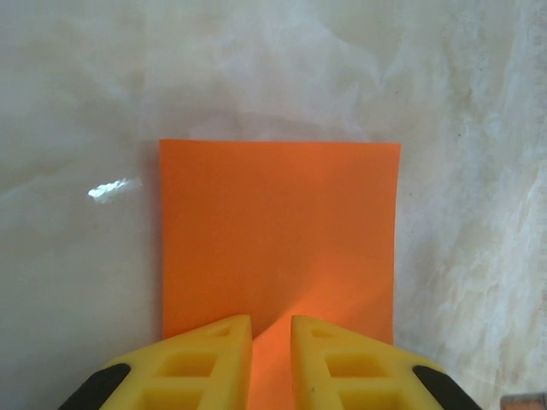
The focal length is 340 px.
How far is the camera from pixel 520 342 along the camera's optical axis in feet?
0.807

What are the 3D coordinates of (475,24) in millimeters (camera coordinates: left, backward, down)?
(-103, -165, -91)

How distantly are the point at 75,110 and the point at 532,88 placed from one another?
270 mm

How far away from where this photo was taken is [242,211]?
3.62 inches

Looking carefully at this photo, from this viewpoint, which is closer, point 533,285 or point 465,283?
point 465,283

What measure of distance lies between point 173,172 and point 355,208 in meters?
0.068

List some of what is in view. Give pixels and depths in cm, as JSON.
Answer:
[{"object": "sheet", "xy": [278, 231], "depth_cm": 10.1}]

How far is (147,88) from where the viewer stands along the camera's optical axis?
74mm

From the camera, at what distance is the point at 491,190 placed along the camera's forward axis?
0.192 meters

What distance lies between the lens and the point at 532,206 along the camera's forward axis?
0.786 feet

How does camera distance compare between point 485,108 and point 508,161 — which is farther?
point 508,161

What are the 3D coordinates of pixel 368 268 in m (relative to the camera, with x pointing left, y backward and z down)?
(-0.038, -0.128, 0.023)

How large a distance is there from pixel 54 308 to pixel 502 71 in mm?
236

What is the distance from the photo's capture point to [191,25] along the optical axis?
79 mm

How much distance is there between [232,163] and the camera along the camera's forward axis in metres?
0.089

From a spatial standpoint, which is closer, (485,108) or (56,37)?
(56,37)

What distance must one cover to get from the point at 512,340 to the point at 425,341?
0.417 feet

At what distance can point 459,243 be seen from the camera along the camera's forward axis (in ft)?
0.568
